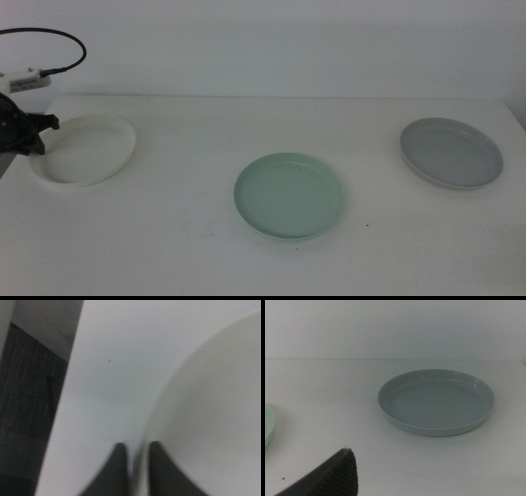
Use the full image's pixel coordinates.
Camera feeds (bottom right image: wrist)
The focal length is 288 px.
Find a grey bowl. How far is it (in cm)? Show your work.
Position in the image: (436, 401)
Endpoints: (378, 403), (493, 403)
Span in pixels = 493 − 378 = 115 px
True span ≈ 18.2 cm
Distance from the camera = focal length × true span / span in pixels = 288 × 18.2 / 115 = 45.6 cm
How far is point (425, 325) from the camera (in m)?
0.61
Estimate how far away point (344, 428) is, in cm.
41.5
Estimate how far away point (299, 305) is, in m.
0.59
